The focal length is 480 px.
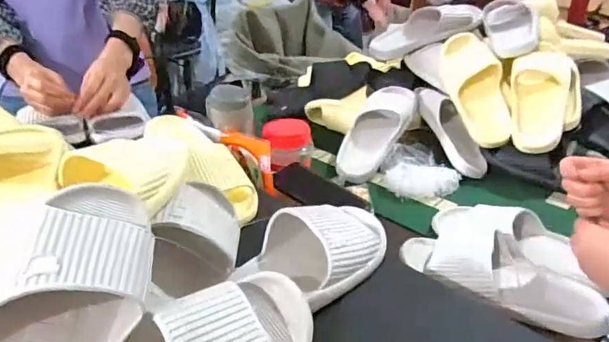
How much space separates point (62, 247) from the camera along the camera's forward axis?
0.364 metres

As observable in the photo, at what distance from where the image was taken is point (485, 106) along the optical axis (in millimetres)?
1000

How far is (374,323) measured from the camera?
1.570ft

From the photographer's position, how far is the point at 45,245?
1.184 ft

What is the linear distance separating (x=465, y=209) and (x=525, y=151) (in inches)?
10.36

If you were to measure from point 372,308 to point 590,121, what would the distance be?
844 mm

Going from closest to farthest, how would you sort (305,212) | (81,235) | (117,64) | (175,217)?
1. (81,235)
2. (175,217)
3. (305,212)
4. (117,64)

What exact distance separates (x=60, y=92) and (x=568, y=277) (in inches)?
33.39

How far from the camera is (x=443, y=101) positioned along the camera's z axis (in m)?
1.038

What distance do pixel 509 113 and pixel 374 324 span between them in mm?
671

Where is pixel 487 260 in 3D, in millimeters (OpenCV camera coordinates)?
(256, 125, 673)

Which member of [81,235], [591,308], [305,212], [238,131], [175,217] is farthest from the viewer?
[238,131]

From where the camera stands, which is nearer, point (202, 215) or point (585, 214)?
point (202, 215)

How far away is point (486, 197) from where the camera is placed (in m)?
0.981

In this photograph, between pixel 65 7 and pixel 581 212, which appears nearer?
pixel 581 212

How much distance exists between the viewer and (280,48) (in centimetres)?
168.8

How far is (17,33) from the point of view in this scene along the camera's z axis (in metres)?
0.921

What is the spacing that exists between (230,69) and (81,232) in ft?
4.391

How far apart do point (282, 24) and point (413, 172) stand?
45.15 inches

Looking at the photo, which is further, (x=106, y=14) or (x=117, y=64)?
(x=106, y=14)

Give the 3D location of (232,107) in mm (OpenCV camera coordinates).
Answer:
(-118, -105, 796)

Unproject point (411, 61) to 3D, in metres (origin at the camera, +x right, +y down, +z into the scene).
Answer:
(0.262, -0.268, 1.174)

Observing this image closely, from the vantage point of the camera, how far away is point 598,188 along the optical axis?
0.645 m
